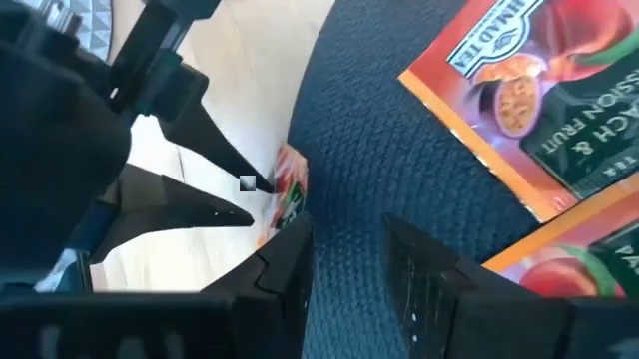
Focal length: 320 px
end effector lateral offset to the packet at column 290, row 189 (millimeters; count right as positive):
-26
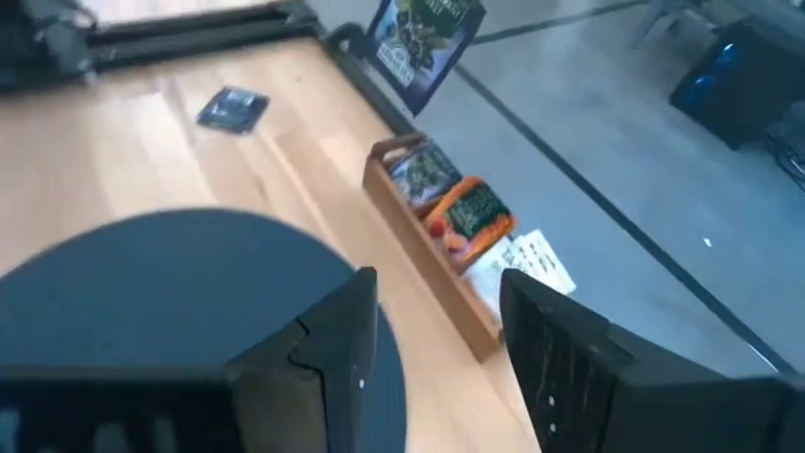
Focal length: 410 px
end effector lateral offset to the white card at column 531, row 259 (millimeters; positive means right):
109
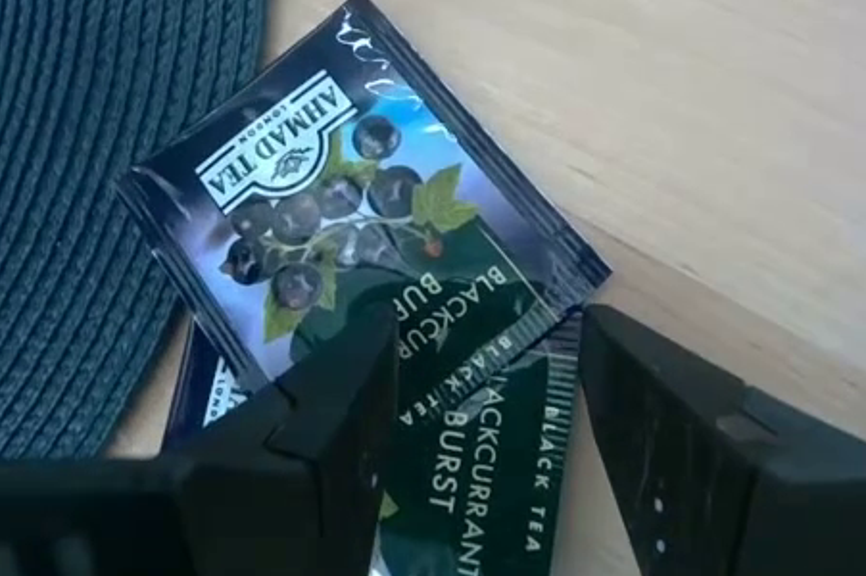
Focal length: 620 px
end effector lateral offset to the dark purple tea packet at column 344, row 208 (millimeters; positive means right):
-29
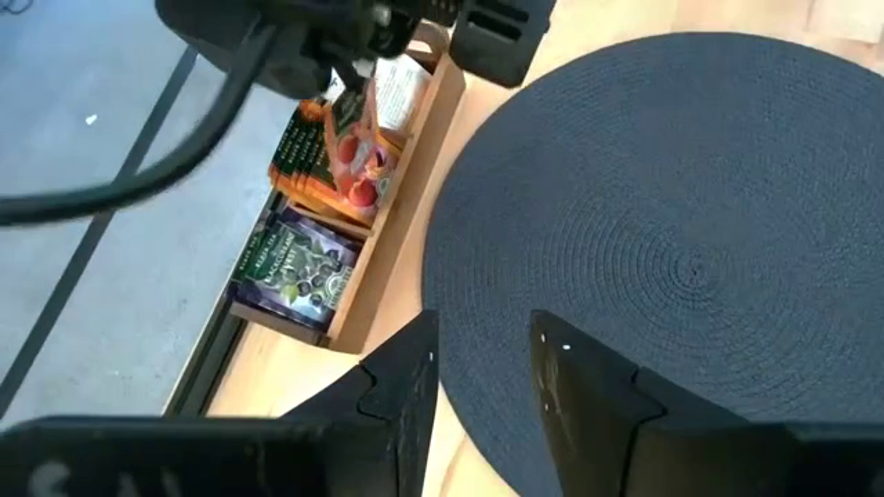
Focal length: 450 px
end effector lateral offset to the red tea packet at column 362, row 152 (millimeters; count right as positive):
-67
